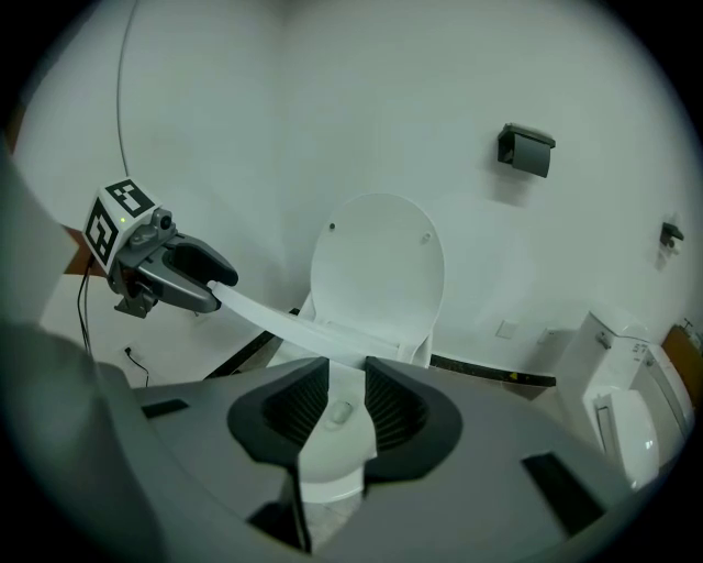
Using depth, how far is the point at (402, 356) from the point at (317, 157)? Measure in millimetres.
It comes to 856mm.
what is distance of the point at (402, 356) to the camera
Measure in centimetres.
40cm from the camera.
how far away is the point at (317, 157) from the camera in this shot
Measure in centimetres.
Roughly 66cm from the viewpoint.
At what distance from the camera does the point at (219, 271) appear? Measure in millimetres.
About 196mm from the camera.
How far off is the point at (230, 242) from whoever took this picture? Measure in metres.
I'd estimate 0.66m.
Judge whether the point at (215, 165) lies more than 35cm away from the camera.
yes
